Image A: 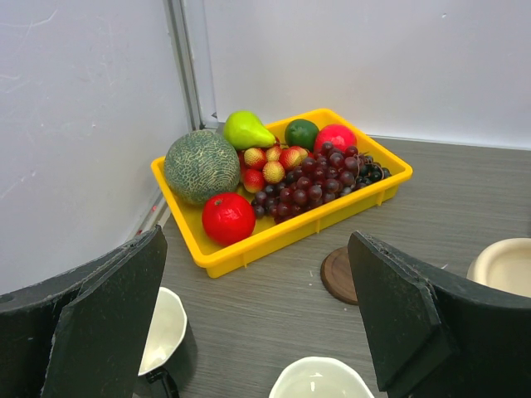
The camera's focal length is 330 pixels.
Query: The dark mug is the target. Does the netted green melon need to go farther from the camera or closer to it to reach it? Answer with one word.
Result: closer
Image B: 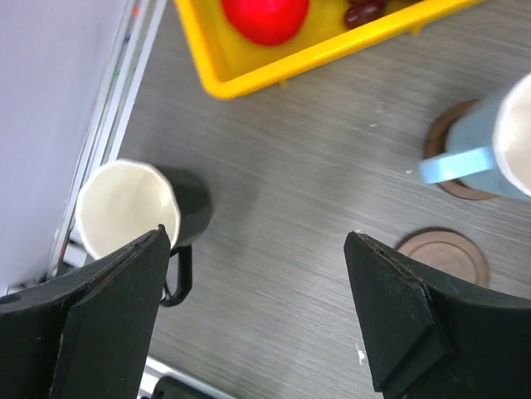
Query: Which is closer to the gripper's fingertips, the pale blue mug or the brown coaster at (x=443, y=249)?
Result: the pale blue mug
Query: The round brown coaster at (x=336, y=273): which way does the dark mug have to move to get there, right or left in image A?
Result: right
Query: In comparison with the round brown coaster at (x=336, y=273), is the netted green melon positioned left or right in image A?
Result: left
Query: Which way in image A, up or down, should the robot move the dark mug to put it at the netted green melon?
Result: up
